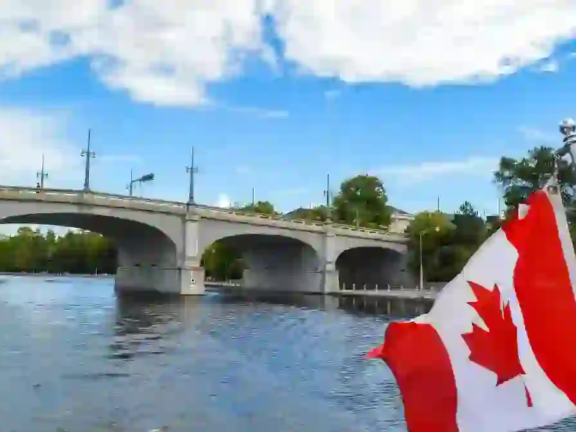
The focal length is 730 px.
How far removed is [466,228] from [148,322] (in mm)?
50529

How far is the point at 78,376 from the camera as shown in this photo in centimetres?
1655

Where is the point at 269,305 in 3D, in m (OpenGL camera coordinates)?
(-1.25, -6.18, -50.21)

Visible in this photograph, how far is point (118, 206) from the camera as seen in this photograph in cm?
5614

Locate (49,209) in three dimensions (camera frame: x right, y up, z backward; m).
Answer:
(-17.78, 0.48, -53.48)

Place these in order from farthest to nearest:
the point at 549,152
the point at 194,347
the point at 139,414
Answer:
the point at 549,152 > the point at 194,347 > the point at 139,414

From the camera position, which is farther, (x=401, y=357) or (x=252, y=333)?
(x=252, y=333)

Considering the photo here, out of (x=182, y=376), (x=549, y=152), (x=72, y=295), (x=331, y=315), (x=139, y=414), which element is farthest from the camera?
(x=549, y=152)

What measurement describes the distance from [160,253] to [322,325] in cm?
3686

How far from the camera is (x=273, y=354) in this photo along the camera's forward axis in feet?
71.6

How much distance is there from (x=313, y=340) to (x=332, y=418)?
1344 centimetres

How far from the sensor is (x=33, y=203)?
52.7m

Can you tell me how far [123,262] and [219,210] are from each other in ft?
65.6

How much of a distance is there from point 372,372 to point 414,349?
14549mm

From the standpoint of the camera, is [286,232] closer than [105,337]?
No

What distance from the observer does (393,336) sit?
4.38 m

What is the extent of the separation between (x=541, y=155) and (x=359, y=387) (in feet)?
207

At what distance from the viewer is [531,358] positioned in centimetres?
451

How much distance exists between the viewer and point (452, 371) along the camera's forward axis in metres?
4.34

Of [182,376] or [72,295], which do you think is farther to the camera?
[72,295]

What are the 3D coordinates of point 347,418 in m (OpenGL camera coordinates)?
(1.05, -3.60, -12.95)

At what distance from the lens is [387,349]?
14.2ft

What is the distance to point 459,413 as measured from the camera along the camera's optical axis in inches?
171
